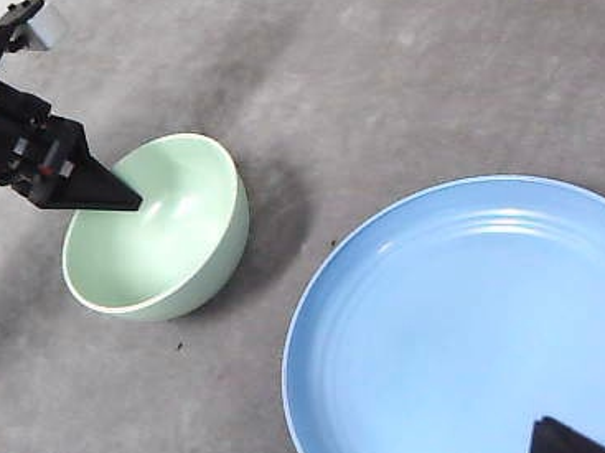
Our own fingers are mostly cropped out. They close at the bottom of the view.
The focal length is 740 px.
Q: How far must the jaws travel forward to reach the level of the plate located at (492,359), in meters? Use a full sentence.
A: Looking down the gripper's axis, the fingertips are behind the plate located at (492,359) by 0.227 m.
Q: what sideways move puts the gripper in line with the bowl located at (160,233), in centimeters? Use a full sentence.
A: The horizontal offset in the image from the tool tip to the bowl located at (160,233) is 6.9 cm left.
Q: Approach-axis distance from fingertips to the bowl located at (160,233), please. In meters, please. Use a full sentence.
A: The approach depth from the fingertips to the bowl located at (160,233) is about 0.402 m.
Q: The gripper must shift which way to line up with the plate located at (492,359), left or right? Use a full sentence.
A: The plate located at (492,359) lies to the gripper's right.
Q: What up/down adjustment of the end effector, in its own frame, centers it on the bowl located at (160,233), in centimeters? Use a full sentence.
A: The TCP, moving up or down in the gripper frame to center on the bowl located at (160,233), needs to go 10.0 cm down.
